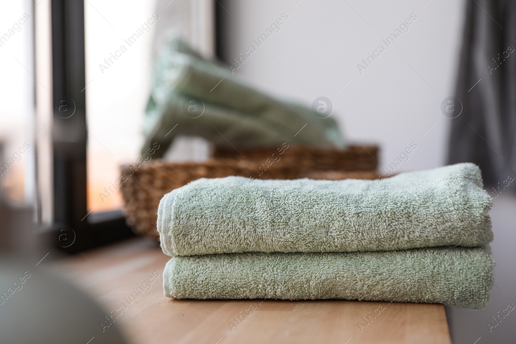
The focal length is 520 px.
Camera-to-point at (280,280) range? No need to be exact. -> 20 inches
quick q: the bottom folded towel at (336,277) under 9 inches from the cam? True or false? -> false
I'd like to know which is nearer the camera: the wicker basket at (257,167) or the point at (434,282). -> the point at (434,282)
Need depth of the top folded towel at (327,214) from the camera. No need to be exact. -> 20 inches
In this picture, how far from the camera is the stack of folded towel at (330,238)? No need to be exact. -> 20 inches
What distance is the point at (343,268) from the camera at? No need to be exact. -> 20 inches
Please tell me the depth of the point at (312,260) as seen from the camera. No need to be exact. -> 20 inches
